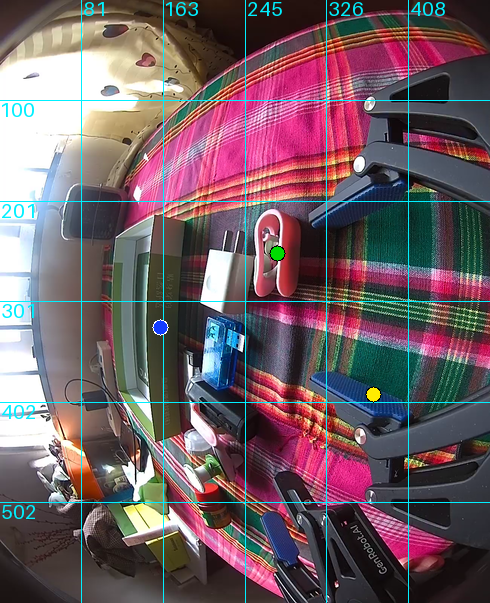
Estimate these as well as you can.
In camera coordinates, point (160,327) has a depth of 210 mm.
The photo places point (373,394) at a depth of 80 mm.
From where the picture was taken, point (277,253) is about 127 mm away.
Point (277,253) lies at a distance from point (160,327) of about 141 mm.
